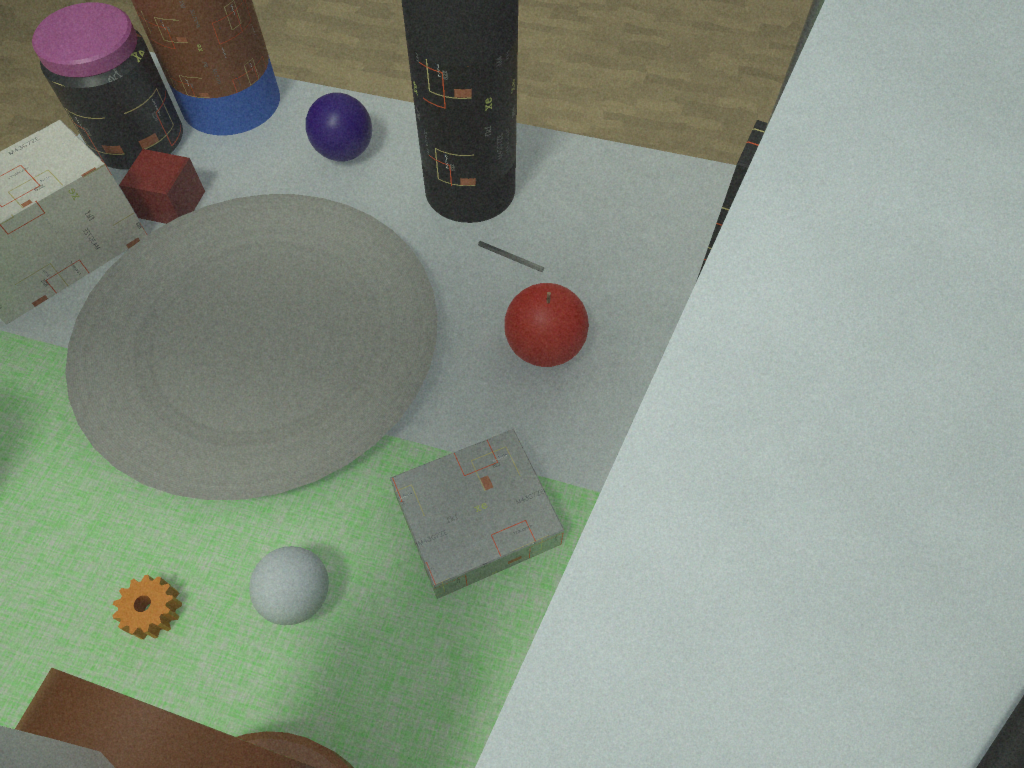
Operator: Report the depth value at the plate at [251, 347].
Robot: 573mm
Operator: Seen from the camera, which is farther off, point [166, 432] or point [949, 511]?
Robot: point [166, 432]
Operator: Give the depth of the cube at [162, 186] relative to the camera.
Robot: 604mm
Operator: Looking at this photo, what's the depth of point [111, 449]?
Robot: 518mm
Operator: Between the plate at [251, 347] and the cube at [162, 186], what's the distance?
Robot: 151mm
Operator: Please report the distance between the lens and point [13, 415].
Robot: 548mm
Operator: Which is the more faraway one, point [414, 621] or point [505, 392]?
Robot: point [505, 392]
